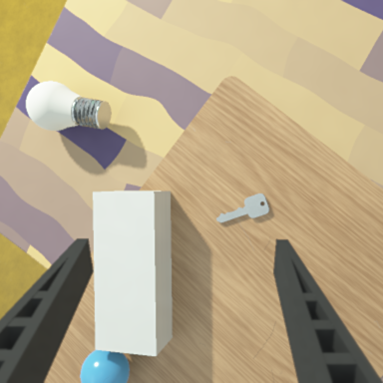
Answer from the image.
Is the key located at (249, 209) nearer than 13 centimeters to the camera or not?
no
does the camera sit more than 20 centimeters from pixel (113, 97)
yes
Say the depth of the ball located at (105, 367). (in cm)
33.3 centimeters
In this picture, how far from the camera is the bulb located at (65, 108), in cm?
34.1 centimeters
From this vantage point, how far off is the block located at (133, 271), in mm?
321 millimeters
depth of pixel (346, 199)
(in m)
0.308 meters
